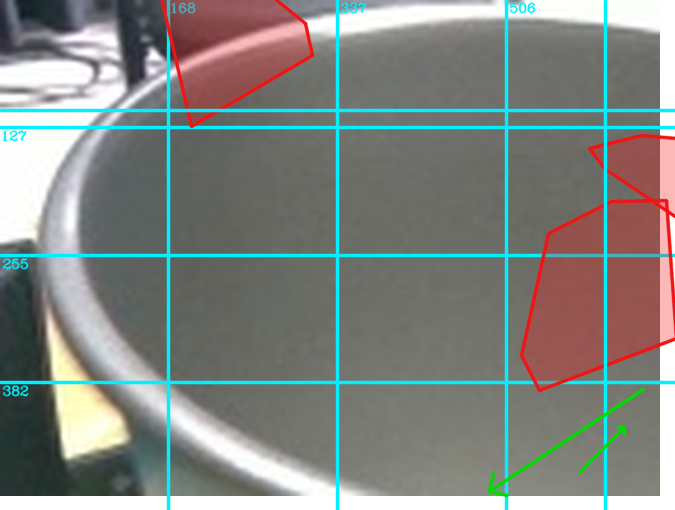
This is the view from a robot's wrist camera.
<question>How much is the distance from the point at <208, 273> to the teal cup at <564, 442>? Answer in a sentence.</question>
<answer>The distance from the point at <208, 273> to the teal cup at <564, 442> is 6.4 cm.</answer>
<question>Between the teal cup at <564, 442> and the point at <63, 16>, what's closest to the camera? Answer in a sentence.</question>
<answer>Of the point at <63, 16> and the teal cup at <564, 442>, the one nearer the lens is the teal cup at <564, 442>.</answer>
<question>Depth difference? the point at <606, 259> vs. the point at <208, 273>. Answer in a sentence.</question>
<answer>The point at <606, 259> is farther from the camera than the point at <208, 273> by 3.0 cm.</answer>
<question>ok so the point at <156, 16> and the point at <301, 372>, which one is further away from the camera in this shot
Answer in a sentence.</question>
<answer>Between the point at <301, 372> and the point at <156, 16>, the one that lies farther from the camera is the point at <156, 16>.</answer>
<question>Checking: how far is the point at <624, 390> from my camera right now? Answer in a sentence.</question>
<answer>The point at <624, 390> has a depth from the camera of 13.3 cm.</answer>
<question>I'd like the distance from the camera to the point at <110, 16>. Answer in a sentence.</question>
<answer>The depth of the point at <110, 16> is 210.8 cm.</answer>
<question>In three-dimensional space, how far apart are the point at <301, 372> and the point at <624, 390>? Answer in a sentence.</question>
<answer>The point at <301, 372> and the point at <624, 390> sit about 4.6 cm from each other.</answer>
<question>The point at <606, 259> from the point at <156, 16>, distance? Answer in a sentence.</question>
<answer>A straight line from the point at <606, 259> to the point at <156, 16> would be 94.5 cm long.</answer>
